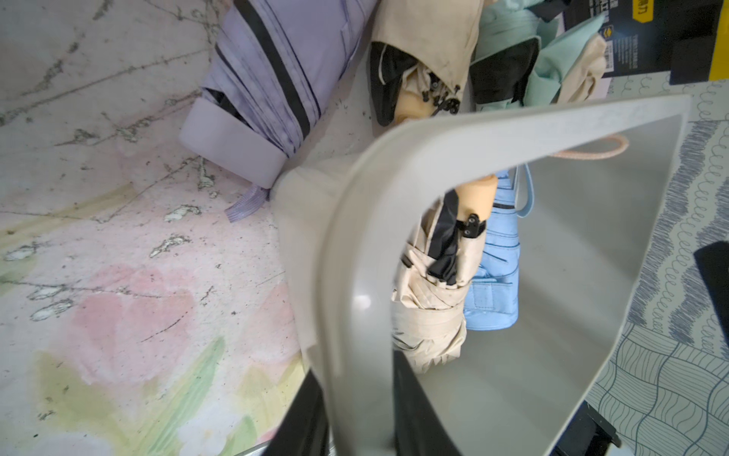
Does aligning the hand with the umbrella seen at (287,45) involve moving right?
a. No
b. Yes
a.
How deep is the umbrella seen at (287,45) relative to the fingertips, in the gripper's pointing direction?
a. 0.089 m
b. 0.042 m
a.
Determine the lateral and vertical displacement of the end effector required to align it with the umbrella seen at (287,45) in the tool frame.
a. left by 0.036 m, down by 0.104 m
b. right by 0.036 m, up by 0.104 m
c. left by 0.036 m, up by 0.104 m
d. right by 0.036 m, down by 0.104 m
c.
